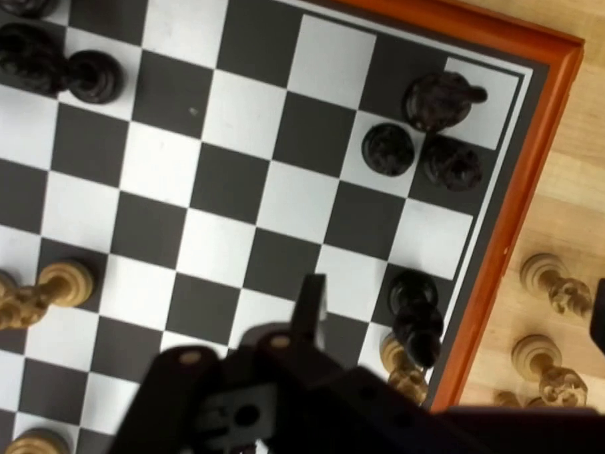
Do you know how wide the black pawn at 388,145 is?
1) 0.7 inches 2) 2.9 inches 3) 1.8 inches 4) 1.1 inches
Answer:
4
Estimate how far from the lens the black pawn at 388,145 is.
1) 15.8 inches 2) 6.3 inches 3) 25.0 inches 4) 9.9 inches
Answer:
4
